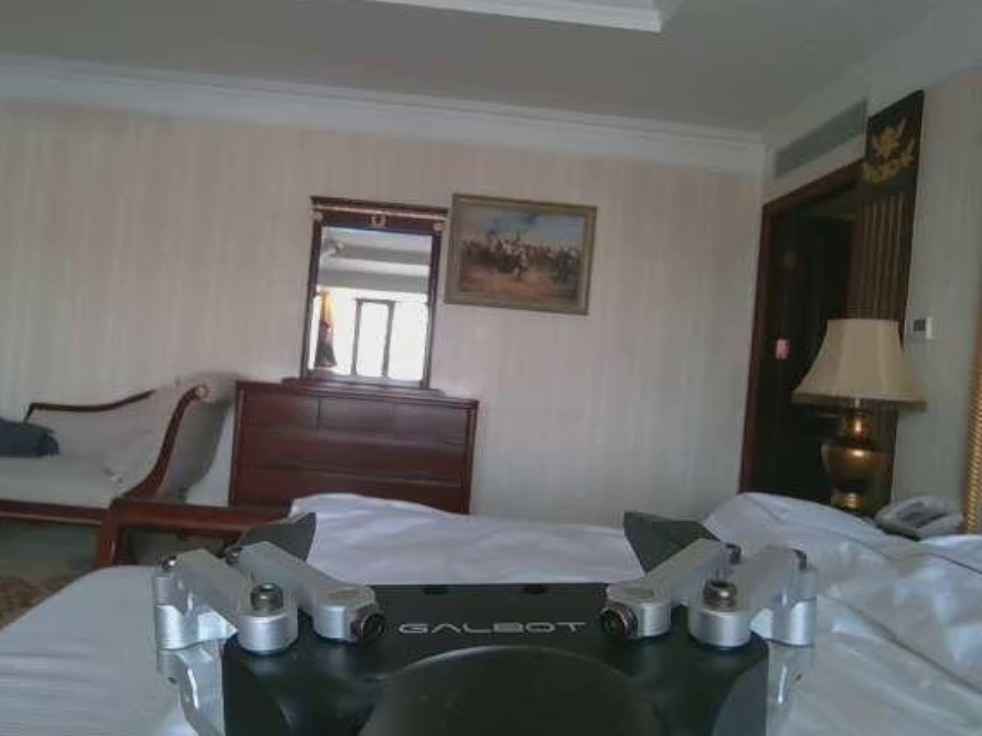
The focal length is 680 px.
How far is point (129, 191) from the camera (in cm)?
363.8
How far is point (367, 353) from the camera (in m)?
3.67
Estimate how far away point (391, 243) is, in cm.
367.6
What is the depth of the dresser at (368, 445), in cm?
324.1
